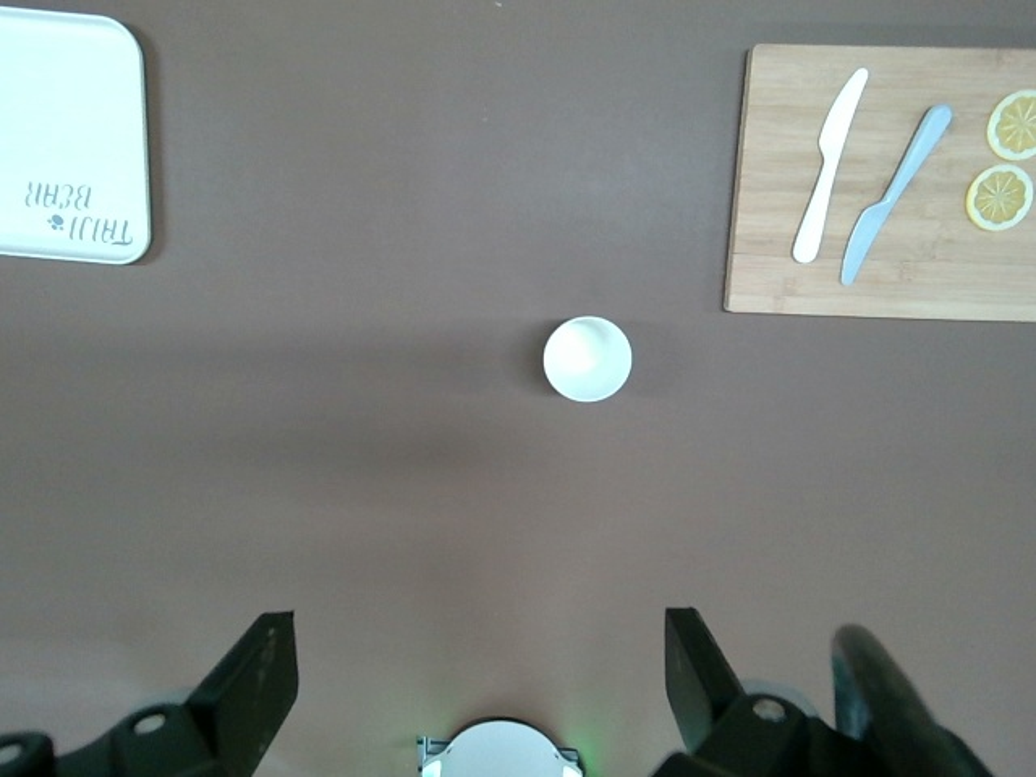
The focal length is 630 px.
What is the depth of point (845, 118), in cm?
56.6
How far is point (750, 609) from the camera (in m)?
0.69
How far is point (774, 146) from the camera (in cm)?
57.3
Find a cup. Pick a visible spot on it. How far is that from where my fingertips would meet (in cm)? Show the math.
Where the fingertips would meet: at (480, 619), depth ≈ 16.4 cm
Cup: at (588, 355), depth ≈ 58.2 cm
Ahead = object depth - fingertip depth = 58.2 - 16.4 = 41.8 cm
Right of the fingertips ≈ 7.3 cm
Down from the fingertips ≈ -9.3 cm
Total distance = √(ahead² + right² + down²) = √(41.8² + 7.3² + (-9.3)²) = 43.4 cm
